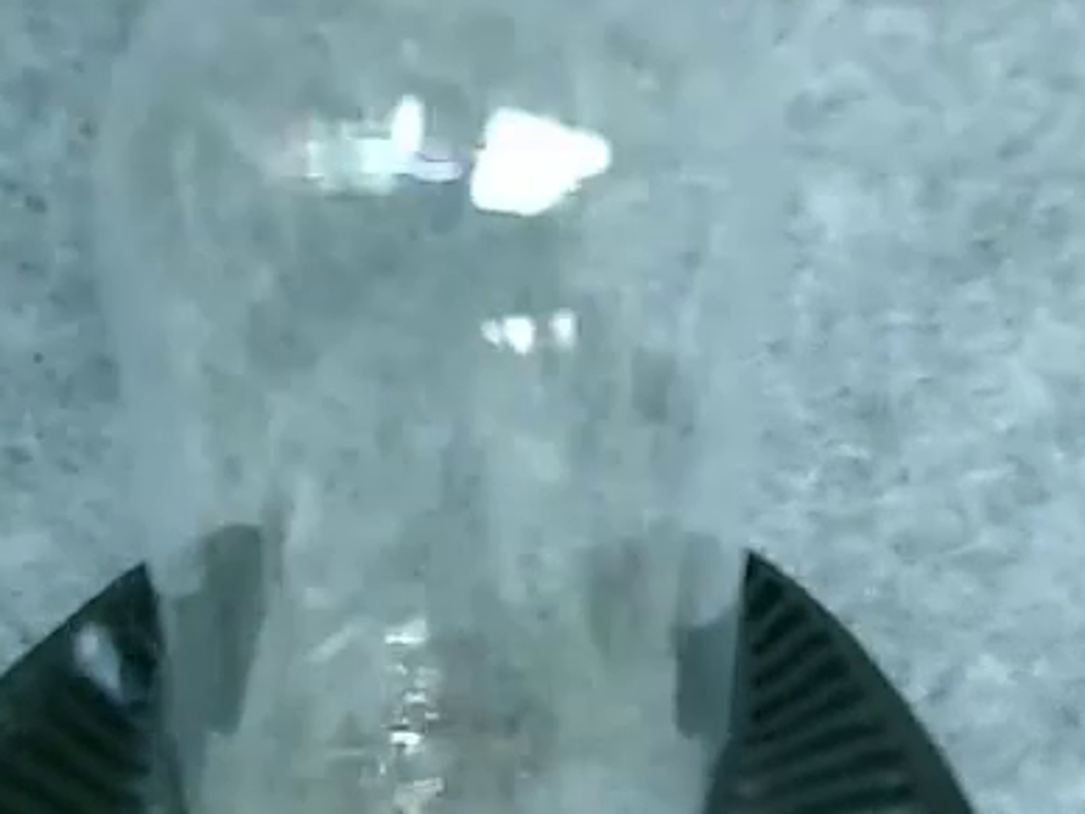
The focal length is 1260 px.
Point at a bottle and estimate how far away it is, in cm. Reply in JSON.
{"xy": [432, 188], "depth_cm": 10.2}
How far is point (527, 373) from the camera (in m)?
0.109
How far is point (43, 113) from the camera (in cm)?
10.9
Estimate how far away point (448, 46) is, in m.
0.098
